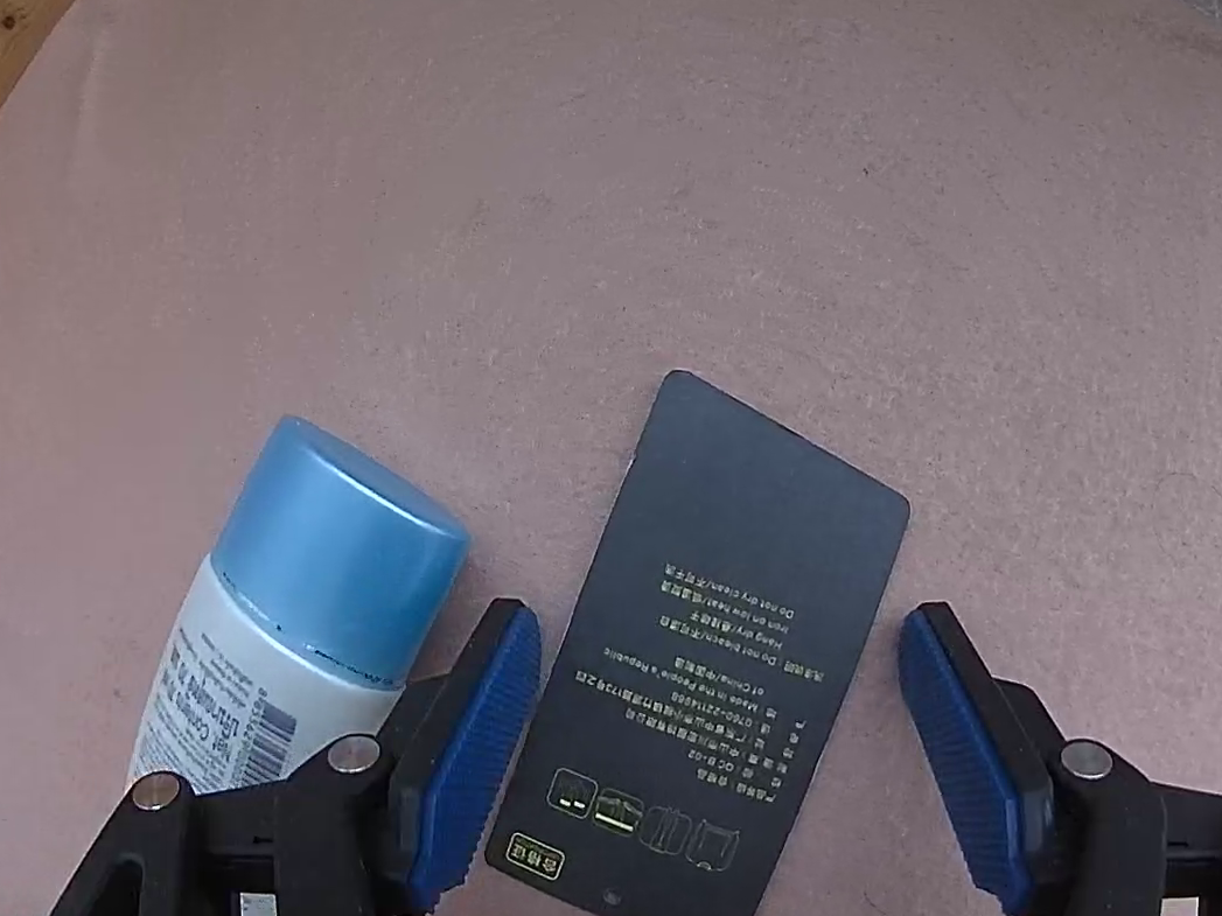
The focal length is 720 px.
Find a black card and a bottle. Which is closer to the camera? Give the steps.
Black card: pixel (746, 553), depth ≈ 12.1 cm
Bottle: pixel (312, 606), depth ≈ 9.2 cm
Depths: 9.2 < 12.1
Answer: bottle
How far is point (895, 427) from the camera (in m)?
0.126
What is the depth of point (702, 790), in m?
0.112
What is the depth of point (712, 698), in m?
0.115
